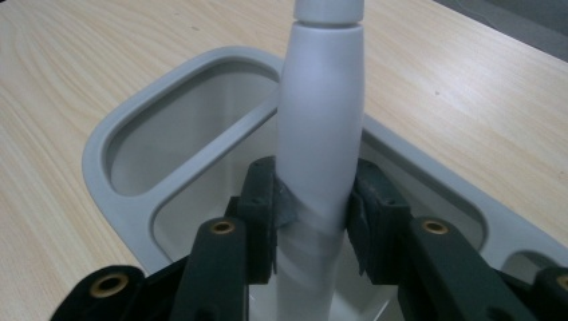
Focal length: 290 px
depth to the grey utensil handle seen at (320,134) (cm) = 7.9
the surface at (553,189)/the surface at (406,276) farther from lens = surface at (553,189)
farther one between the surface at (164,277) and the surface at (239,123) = surface at (239,123)
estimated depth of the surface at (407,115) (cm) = 23.3
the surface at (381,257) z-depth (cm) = 7.5
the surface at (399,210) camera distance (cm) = 7.2
